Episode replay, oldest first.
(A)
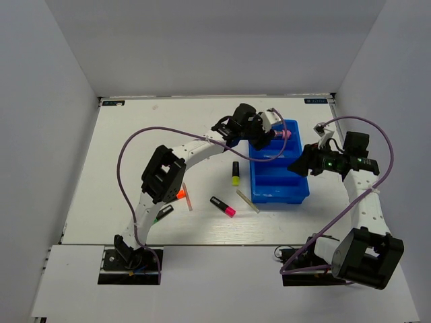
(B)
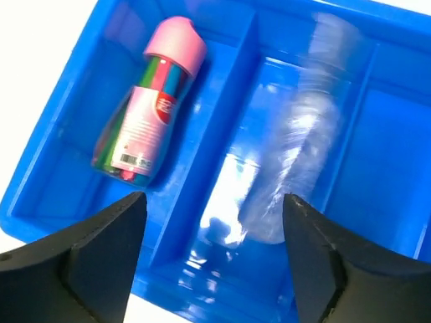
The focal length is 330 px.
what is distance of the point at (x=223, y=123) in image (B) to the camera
Roughly 239 mm.
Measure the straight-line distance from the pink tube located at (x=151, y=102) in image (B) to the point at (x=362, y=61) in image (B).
Roughly 147 mm.
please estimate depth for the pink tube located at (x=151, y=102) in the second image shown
Roughly 232 mm.
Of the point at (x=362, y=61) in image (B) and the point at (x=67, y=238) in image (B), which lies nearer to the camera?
The point at (x=67, y=238) in image (B).
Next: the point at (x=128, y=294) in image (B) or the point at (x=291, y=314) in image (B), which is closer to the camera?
The point at (x=128, y=294) in image (B).
